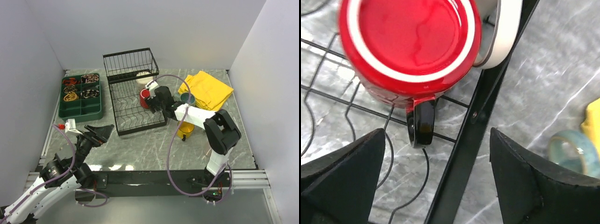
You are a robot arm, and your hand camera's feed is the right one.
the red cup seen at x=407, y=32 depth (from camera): 124 mm.
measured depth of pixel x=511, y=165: 103 mm.
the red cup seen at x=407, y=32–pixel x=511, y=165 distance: 87 mm.
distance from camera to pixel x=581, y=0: 293 mm.
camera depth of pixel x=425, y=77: 124 mm.
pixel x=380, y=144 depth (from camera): 138 mm.
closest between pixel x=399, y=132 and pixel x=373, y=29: Pixel x=373, y=29.
